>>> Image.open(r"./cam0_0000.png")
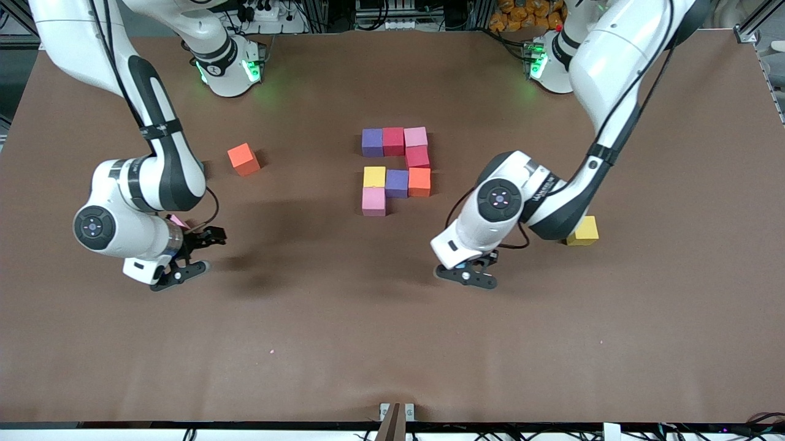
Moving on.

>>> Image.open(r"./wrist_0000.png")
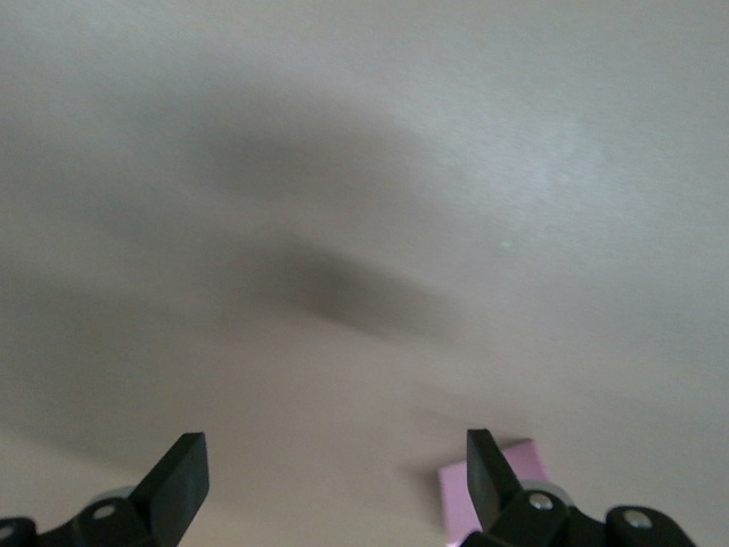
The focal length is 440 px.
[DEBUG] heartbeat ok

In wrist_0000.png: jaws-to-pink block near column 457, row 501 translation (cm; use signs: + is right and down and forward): (6.5, 8.4, 8.4)
